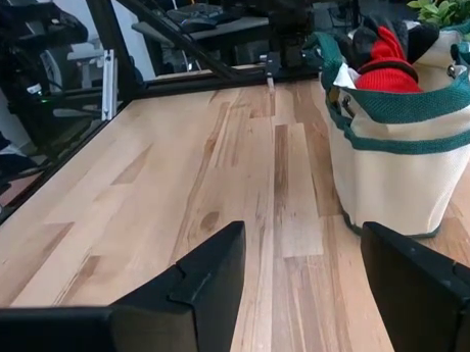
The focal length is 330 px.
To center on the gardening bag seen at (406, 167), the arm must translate right.
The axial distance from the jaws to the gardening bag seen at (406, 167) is 13 cm.
